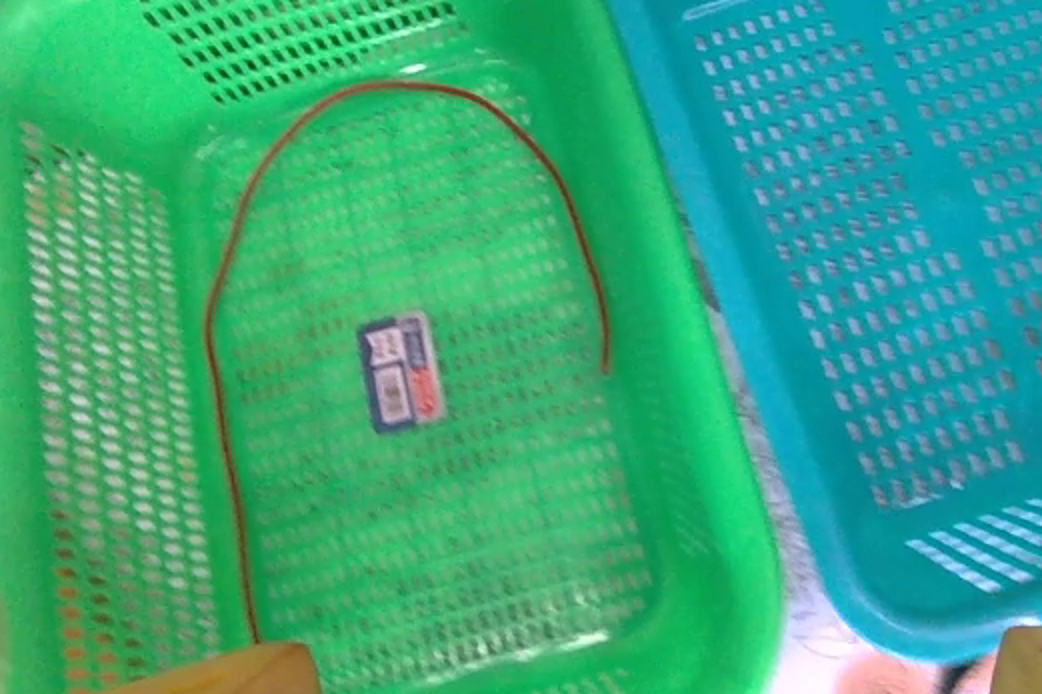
**For the longest reach from an image edge to the blue basket at pixel (967, 137), should the arm enter from the left or right edge?**
left

**In a horizontally flipped, selfie-style version of this photo, is the blue basket at pixel (967, 137) on the left or right?**
left

